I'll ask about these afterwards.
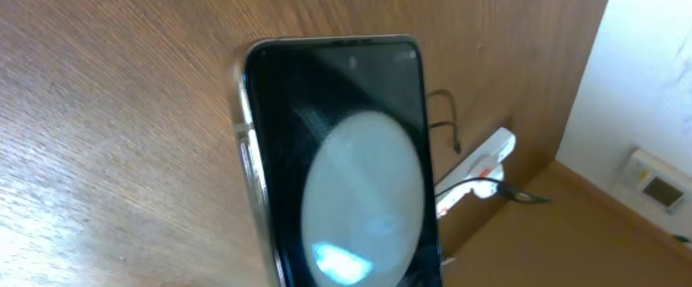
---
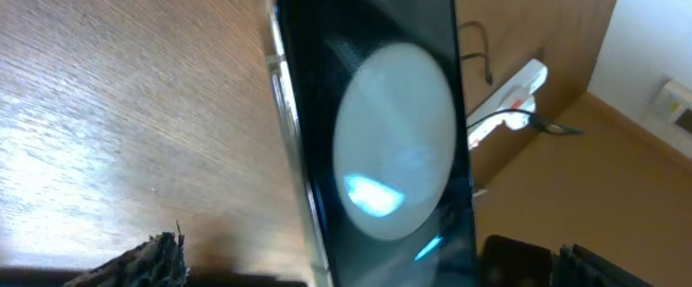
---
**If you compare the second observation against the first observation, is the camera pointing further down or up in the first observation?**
up

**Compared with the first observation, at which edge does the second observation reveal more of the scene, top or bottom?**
bottom

